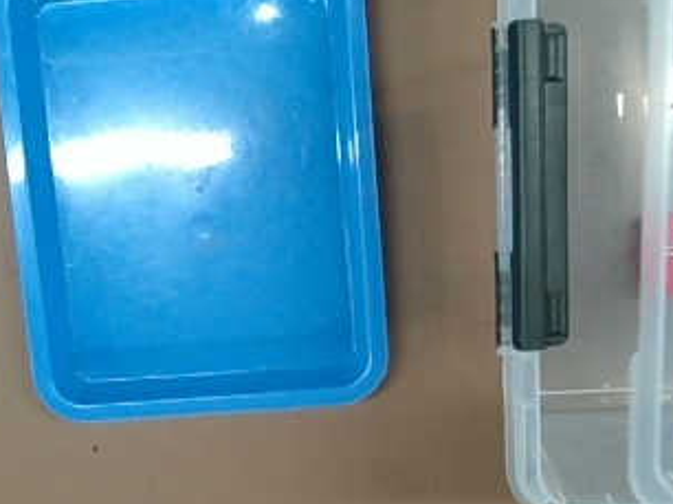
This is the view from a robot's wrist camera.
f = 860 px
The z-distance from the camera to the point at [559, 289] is 47 centimetres.
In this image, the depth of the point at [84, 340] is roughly 65 centimetres.
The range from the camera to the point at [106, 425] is 65 centimetres.
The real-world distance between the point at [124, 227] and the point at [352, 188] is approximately 17 centimetres.
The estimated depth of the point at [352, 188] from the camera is 62 centimetres.
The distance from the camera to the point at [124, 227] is 64 centimetres.
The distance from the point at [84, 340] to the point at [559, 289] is 36 centimetres.
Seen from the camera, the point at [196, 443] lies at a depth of 65 centimetres.
